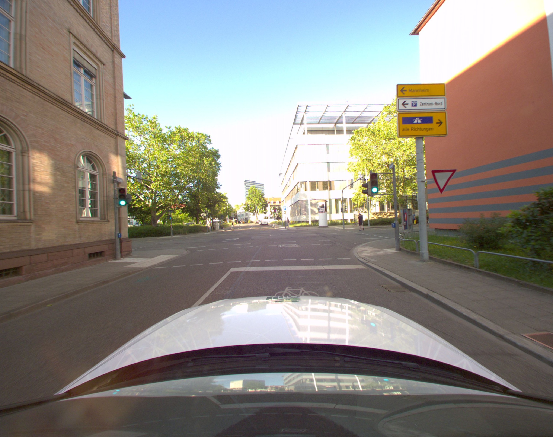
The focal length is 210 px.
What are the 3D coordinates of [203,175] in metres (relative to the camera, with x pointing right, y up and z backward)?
(-10.35, 5.63, -27.93)

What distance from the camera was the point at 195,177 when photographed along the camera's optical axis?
2892cm

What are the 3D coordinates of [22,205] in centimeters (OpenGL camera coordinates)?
(-763, 34, -613)

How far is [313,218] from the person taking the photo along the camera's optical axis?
42.3 m

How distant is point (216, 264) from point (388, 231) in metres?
16.8

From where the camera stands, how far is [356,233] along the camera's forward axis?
17507mm

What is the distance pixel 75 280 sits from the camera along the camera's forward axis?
6021 mm

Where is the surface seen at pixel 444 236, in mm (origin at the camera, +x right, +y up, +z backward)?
(8168, -952, -10312)

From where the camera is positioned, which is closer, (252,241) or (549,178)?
(549,178)

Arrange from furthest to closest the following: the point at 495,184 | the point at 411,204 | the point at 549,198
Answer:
the point at 411,204, the point at 495,184, the point at 549,198

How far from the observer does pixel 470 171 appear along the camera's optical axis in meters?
9.60

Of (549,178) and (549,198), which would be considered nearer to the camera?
(549,198)

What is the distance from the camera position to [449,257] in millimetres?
5918

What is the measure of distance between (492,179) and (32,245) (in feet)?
54.9

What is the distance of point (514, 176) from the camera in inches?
312

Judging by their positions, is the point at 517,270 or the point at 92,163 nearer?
the point at 517,270

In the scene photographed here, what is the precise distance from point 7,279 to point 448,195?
676 inches

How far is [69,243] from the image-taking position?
290 inches

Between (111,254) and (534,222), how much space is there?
13935 mm

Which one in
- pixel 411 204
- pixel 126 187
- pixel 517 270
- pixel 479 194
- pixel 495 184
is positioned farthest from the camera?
pixel 411 204

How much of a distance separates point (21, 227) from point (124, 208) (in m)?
4.38

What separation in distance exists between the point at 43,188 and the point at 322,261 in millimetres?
9428

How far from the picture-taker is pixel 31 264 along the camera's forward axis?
6091mm
